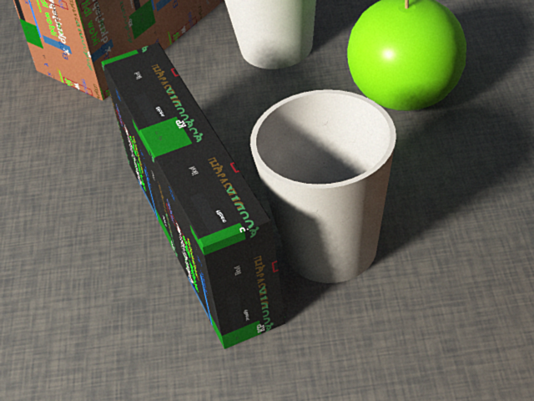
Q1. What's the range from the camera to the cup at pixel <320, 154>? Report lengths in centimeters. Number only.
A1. 58.5

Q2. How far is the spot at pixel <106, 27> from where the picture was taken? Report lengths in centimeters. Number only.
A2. 68.9

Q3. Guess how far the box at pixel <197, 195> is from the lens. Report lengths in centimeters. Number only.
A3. 51.6

